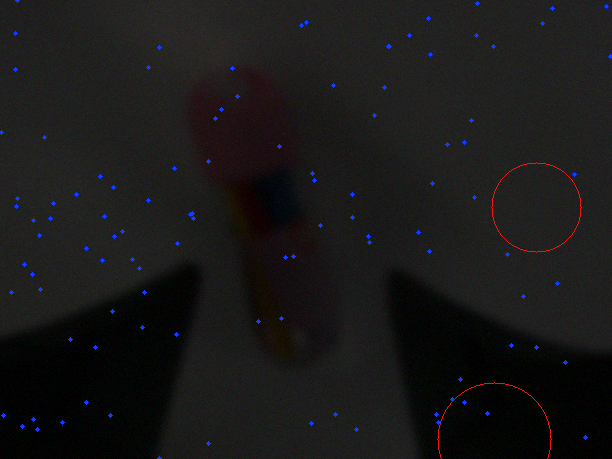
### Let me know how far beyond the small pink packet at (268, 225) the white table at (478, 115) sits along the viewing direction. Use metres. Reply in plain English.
The additional distance from the camera to the white table at (478, 115), beyond the small pink packet at (268, 225), is 0.036m.

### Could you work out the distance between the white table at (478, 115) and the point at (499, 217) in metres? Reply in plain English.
The white table at (478, 115) and the point at (499, 217) are 0.061m apart.

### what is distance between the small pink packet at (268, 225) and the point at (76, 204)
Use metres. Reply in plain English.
A straight line from the small pink packet at (268, 225) to the point at (76, 204) would be 0.098m long.

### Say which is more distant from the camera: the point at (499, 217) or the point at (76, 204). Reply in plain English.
Comparing the point at (499, 217) with the point at (76, 204), the object at greater depth is the point at (499, 217).

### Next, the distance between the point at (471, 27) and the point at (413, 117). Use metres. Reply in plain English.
The point at (471, 27) and the point at (413, 117) sit about 0.049m from each other.

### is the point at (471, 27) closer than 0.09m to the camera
no

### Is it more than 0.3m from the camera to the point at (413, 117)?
no

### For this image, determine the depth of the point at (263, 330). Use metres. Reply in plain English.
The photo places the point at (263, 330) at a depth of 0.172m.

